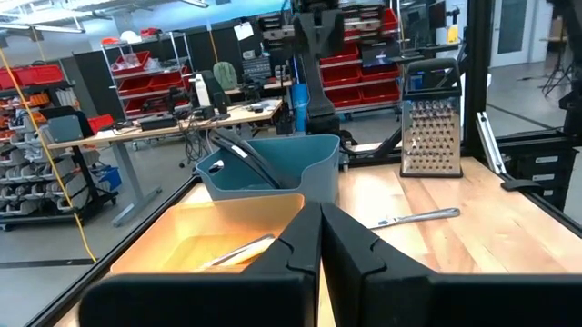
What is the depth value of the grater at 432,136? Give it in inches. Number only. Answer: 25.4
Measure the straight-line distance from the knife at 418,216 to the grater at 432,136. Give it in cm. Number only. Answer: 21.6
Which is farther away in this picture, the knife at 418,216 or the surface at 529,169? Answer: surface at 529,169
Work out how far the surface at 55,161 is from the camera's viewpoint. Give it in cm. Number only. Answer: 264.2
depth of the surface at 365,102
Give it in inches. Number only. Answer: 180.9
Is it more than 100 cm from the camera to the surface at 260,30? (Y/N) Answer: N
